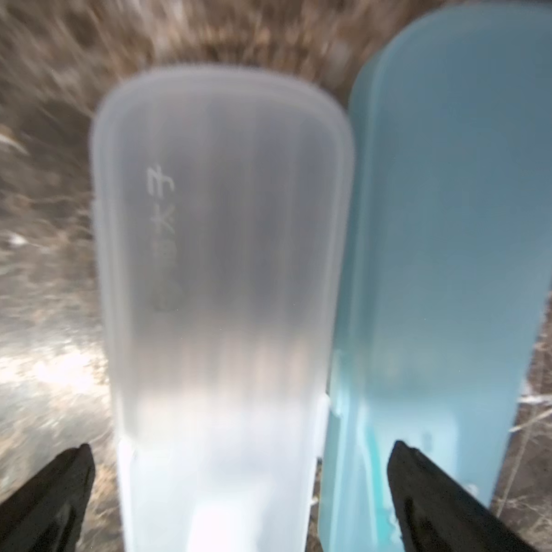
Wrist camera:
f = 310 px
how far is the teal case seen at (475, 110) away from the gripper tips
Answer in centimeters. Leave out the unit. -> 13.1
